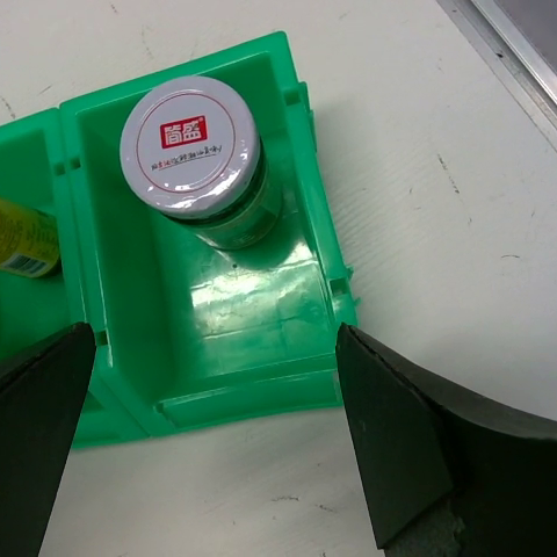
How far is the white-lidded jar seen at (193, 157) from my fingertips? It's 8.2 cm.
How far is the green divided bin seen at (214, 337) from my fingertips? It's 13.1 cm.
